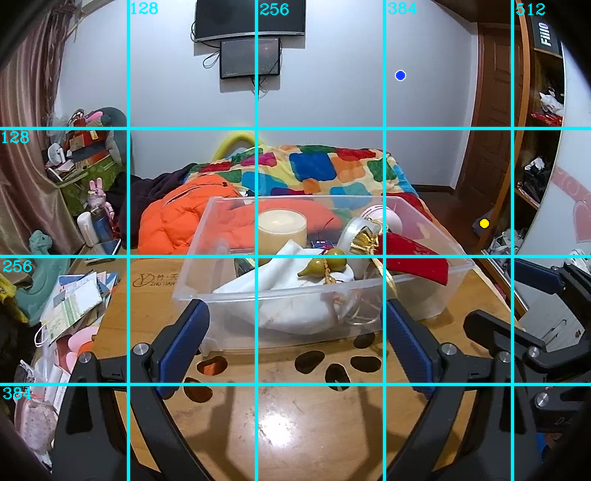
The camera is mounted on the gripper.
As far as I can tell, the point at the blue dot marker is 1.32 m from the camera.
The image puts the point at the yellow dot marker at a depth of 1.35 m.
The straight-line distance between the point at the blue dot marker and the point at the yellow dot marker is 1.36 m.
